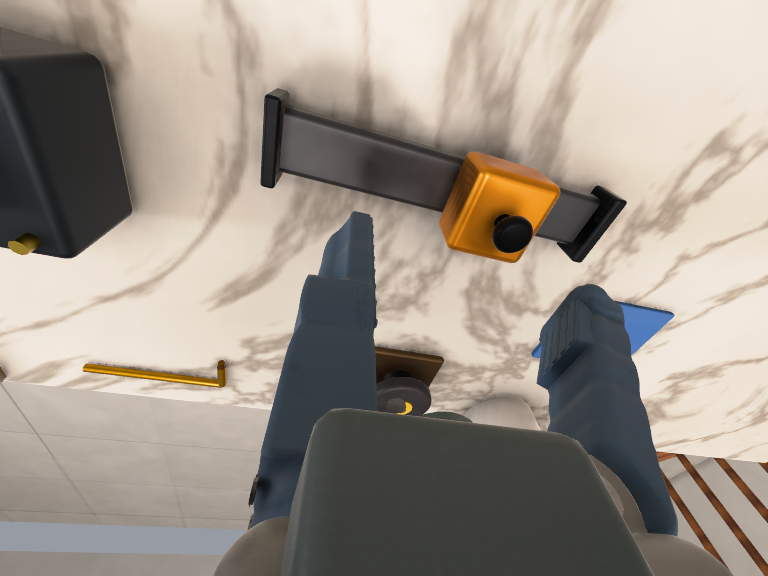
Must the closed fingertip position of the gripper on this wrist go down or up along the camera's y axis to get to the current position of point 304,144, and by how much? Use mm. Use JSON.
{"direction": "up", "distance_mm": 60}

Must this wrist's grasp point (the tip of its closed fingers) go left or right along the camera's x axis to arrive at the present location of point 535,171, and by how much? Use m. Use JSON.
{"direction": "right", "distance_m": 0.094}

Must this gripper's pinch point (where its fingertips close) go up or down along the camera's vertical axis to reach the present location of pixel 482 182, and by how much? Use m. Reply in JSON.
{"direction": "up", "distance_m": 0.034}

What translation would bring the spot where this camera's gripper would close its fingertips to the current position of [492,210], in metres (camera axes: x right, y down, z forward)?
(0.066, -0.022, 0.022)

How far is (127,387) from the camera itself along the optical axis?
327 mm

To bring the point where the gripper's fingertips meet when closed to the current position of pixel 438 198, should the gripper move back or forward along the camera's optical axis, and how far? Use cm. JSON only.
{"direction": "forward", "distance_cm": 5.2}

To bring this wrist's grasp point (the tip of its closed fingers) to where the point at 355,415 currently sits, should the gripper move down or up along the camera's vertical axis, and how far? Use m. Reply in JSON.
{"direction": "down", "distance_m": 0.032}

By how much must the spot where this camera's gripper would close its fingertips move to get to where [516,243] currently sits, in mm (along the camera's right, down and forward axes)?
(75, -3, 14)

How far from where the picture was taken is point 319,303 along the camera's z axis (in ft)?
0.275

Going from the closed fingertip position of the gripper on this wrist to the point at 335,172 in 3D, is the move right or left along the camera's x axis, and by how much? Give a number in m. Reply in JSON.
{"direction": "left", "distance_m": 0.020}

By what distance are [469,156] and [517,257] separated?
2.54 inches

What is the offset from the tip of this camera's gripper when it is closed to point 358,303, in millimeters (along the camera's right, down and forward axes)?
(1, 23, -62)

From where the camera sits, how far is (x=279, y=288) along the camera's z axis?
258mm

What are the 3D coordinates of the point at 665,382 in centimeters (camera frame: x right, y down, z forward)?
(31.9, 10.7, 36.4)

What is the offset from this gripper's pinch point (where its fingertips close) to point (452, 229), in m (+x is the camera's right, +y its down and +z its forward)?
(0.047, -0.014, 0.032)

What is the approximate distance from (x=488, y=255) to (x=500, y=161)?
5.2 cm

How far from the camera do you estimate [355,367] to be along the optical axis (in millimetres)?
70

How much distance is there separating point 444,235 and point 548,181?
0.061 m

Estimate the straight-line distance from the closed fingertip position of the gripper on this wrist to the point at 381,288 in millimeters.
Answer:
115

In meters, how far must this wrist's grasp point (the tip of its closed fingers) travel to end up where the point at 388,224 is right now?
0.083
